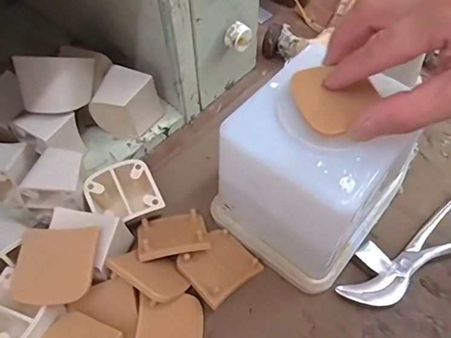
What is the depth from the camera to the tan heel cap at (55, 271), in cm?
28.0
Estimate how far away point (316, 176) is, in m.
0.254
